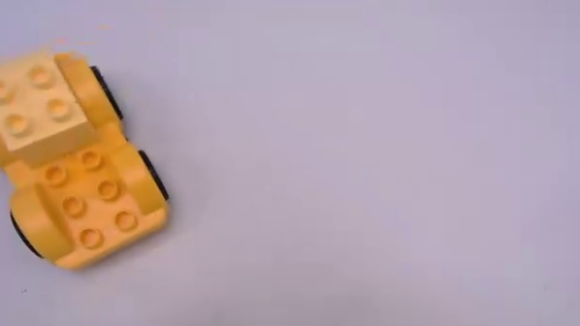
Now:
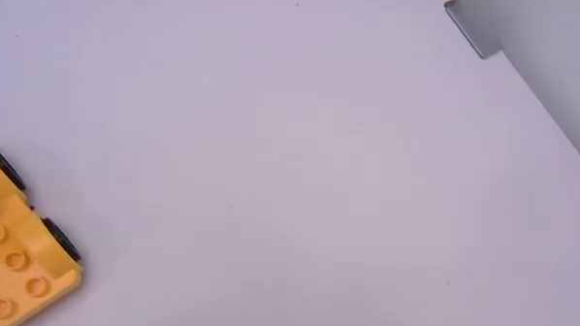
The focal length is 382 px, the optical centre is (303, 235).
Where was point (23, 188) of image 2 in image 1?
[121, 117]
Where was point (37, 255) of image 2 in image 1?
[128, 188]
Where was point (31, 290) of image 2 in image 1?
[119, 223]
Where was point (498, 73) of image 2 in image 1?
out of view
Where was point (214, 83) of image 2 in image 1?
[326, 27]
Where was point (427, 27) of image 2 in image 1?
out of view
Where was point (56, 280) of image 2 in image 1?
[144, 217]
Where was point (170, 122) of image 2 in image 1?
[274, 65]
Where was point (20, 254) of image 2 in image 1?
[113, 184]
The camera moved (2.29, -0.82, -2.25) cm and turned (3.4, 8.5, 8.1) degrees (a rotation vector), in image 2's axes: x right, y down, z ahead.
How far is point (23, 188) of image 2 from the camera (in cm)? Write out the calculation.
In image 1: (121, 117)
Lens distortion: small
With the camera's turn undone = (121, 117) rotated by (-3.4, -8.5, -8.1) degrees = (34, 165)
Shift in y = 165 - 188 = -23 px
Pixels from centre = 165 - 235 = -70 px
Depth = (focal length * move down - pixels from centre * move ahead) / shift = (382 * (-0.82) - (-70) * (-2.25)) / (-23) = (-313.24 - 157.5) / (-23) = -470.74 / (-23) = 20.5 cm
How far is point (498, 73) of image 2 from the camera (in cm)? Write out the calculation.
In image 1: out of view, so can't triangulate
Estimated depth: about 34.6 cm
